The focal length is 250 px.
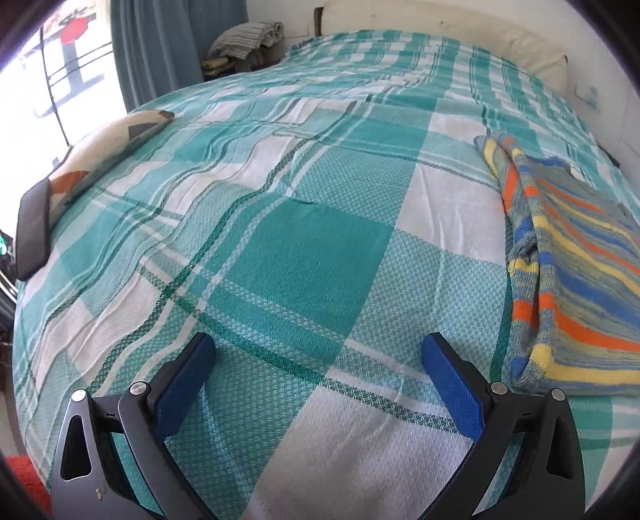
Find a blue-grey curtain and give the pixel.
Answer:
[160,48]

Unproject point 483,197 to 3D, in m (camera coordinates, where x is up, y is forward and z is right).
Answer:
(0.048, 0.141, 0.117)

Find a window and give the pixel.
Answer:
(60, 72)

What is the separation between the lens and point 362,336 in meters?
0.094

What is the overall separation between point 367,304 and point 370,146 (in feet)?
0.487

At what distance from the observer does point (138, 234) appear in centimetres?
14.6

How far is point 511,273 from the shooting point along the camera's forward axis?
0.101 metres

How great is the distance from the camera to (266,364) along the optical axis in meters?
0.088

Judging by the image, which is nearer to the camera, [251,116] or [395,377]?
[395,377]

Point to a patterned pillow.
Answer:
(108, 148)

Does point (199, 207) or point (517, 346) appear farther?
point (199, 207)

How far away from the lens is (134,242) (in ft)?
0.463

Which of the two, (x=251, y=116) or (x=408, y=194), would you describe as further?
(x=251, y=116)

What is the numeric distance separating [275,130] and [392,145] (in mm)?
118

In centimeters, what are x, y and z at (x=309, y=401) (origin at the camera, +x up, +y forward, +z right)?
(-4.8, 7.8, -0.2)

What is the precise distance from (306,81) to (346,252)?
54.0 cm

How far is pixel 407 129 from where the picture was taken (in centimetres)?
21.7

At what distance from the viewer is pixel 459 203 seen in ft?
0.455

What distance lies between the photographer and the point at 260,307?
0.344 ft

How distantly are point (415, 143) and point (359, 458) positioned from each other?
0.231 m
